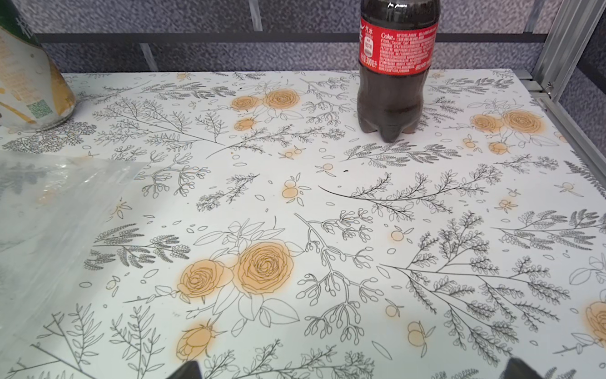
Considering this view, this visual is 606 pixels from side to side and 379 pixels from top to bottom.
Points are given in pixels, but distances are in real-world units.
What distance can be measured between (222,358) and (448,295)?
0.140m

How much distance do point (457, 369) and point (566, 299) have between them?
0.294 feet

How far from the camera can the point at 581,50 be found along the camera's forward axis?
1.174ft

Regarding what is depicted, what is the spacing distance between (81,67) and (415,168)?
18.68 inches

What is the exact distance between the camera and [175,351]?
0.184 m

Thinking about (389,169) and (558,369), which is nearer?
(558,369)

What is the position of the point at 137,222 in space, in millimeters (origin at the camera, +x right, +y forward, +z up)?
(-124, 255, -24)

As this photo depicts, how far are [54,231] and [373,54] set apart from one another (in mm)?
274

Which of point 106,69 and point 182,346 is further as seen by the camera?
point 106,69

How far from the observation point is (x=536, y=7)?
0.364 meters

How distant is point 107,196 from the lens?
0.278 m

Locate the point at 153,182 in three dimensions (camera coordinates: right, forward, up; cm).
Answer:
(-12.4, 28.3, 0.4)

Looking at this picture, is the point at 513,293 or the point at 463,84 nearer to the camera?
the point at 513,293

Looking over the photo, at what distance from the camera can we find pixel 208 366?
17.5 cm

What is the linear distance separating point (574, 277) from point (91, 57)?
58.9 cm

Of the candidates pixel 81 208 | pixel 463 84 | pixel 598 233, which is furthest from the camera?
pixel 463 84

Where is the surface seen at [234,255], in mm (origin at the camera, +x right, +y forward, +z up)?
(-46, 223, -44)

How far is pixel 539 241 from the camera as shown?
200mm

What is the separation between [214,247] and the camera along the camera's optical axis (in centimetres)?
23.0

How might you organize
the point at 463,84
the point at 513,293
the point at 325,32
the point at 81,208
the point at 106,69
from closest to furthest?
the point at 513,293
the point at 81,208
the point at 463,84
the point at 325,32
the point at 106,69

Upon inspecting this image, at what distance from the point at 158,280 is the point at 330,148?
6.72 inches

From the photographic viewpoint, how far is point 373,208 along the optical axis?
23.8 centimetres

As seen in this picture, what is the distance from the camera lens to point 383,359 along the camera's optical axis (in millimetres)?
164
